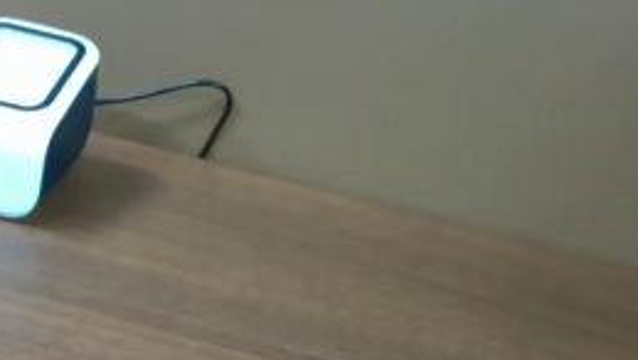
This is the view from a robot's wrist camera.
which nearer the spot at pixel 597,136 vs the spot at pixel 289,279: the spot at pixel 289,279
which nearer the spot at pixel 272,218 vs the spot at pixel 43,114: the spot at pixel 43,114
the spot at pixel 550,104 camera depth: 58.5cm
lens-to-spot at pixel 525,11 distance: 56.5cm
